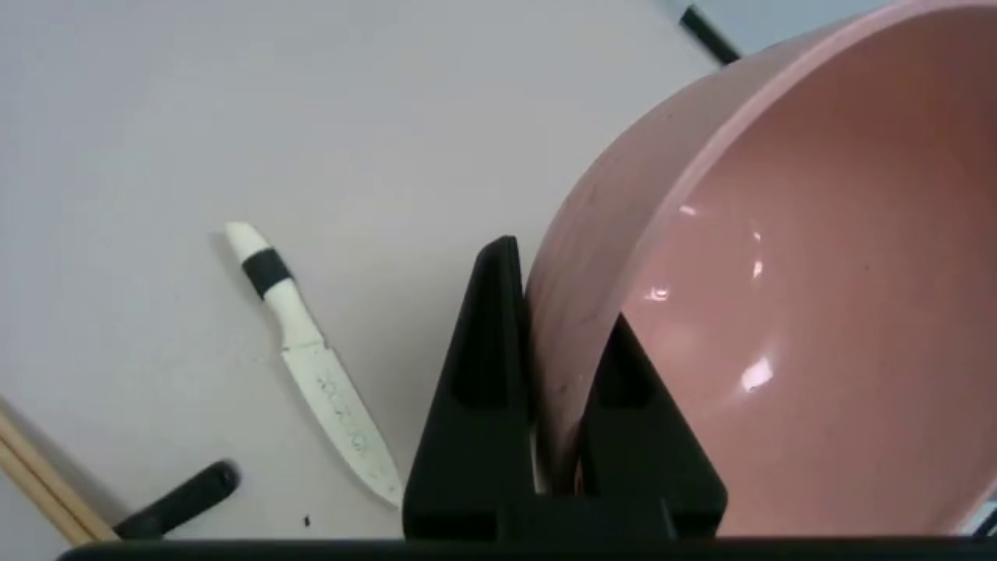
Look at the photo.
<question>In which direction, left or right, would the white knife near (309, 357) travel across the frame if it were brought toward the middle?</question>
<answer>right</answer>
<question>Were the photo reflected across its horizontal midline, where would the pink bowl near (776, 220) end up, right or left?</question>
<answer>right</answer>
